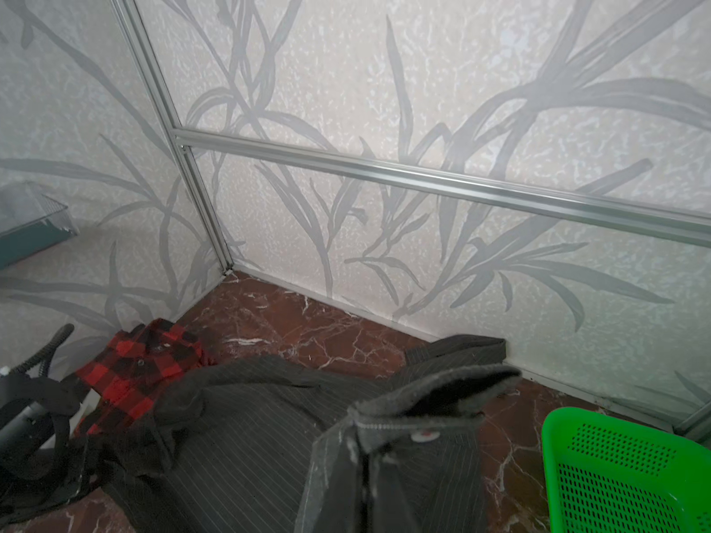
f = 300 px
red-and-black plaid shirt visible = 1
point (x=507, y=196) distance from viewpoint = 46.4 cm
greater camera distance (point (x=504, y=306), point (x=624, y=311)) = point (x=504, y=306)
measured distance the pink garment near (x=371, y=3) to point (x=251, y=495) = not in this picture
